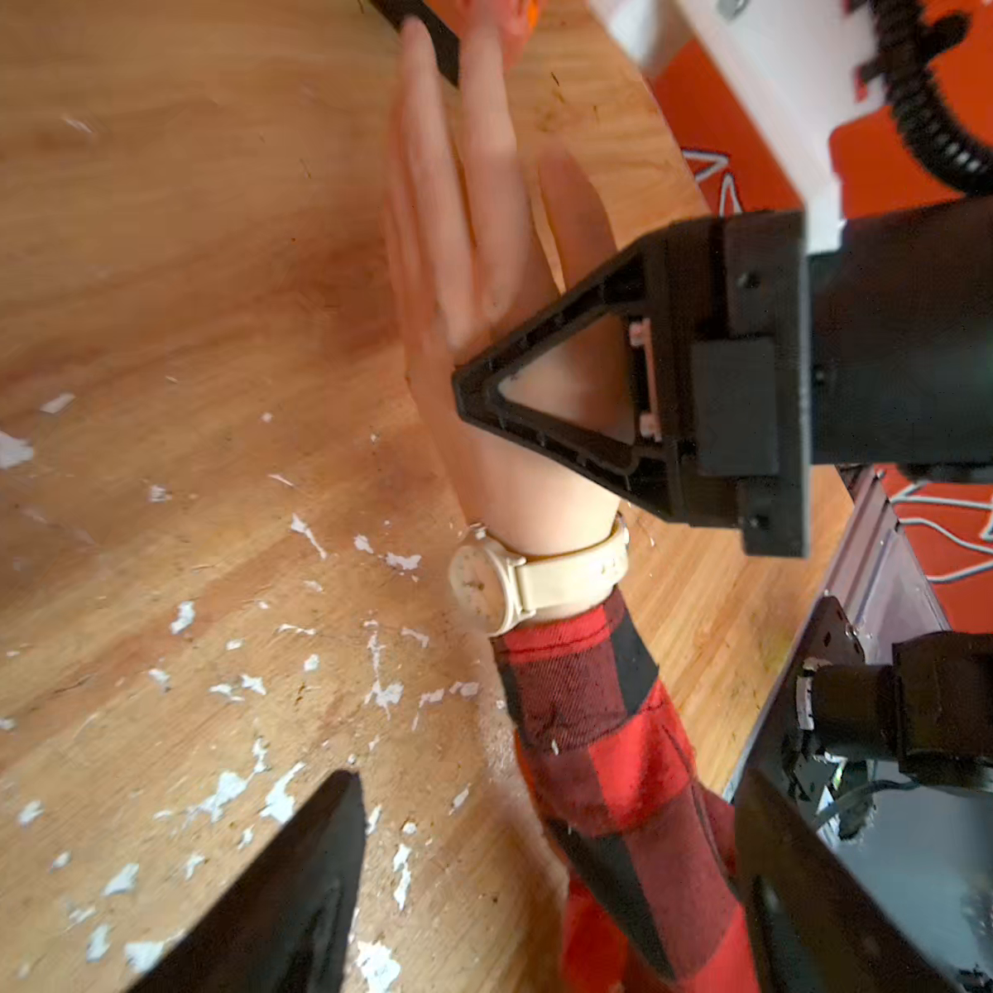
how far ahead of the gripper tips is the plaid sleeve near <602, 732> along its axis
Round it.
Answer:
8 centimetres.
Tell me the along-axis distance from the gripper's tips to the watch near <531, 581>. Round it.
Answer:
9 centimetres.
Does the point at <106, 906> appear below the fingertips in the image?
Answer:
Yes.
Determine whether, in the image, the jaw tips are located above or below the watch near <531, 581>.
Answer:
Below.
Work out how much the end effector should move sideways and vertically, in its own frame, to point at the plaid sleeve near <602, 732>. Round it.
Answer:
Right by 2 centimetres, down by 8 centimetres.
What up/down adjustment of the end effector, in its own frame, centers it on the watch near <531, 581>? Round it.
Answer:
Down by 3 centimetres.
